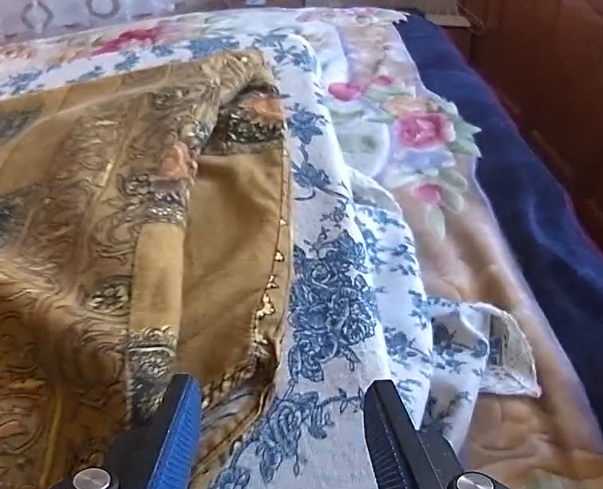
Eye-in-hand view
Which one's further back, the bedcover at x=341, y=308 or the navy floral blanket at x=533, y=180?
navy floral blanket
Does the surface at x=423, y=37 appear deeper in the image than the surface at x=264, y=469? Reply YES or NO.
YES
Checking: how far is the surface at x=5, y=61 from my camera right now (metres)? Digits only.
1.186
Depth estimate for the surface at x=76, y=373, please. In metres, please. Digits only.
0.140
